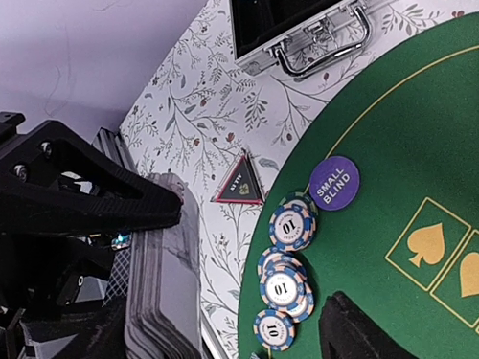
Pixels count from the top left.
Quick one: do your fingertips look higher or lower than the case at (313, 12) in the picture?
Lower.

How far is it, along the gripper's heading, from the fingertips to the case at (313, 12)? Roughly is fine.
Around 26 cm.

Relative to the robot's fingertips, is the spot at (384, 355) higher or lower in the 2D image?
Lower.

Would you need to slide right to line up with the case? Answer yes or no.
Yes.

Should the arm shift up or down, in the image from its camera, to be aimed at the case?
Up.

